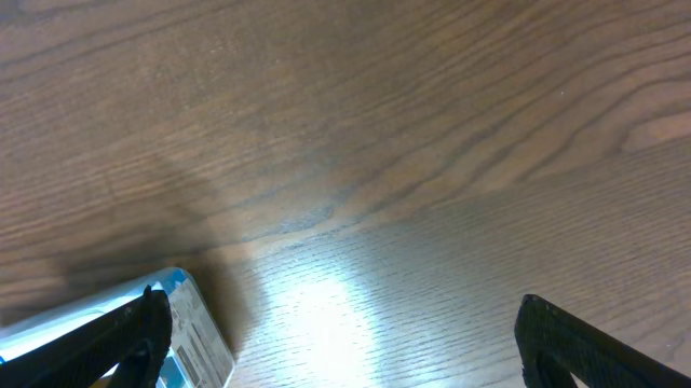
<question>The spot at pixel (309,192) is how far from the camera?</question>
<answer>27.6 centimetres.</answer>
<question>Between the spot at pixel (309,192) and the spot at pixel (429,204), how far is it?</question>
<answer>9.4 centimetres.</answer>
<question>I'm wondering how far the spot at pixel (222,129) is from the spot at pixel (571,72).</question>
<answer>25.9 centimetres.</answer>
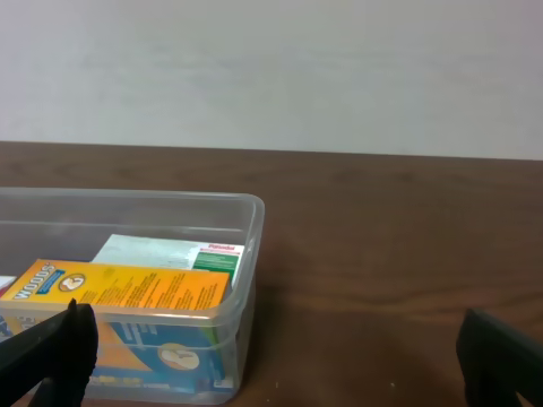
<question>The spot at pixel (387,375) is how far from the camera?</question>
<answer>26.1 centimetres.</answer>
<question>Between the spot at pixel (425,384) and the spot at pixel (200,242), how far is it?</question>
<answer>20.0 centimetres.</answer>
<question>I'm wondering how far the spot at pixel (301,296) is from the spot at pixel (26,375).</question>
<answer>27.5 centimetres.</answer>
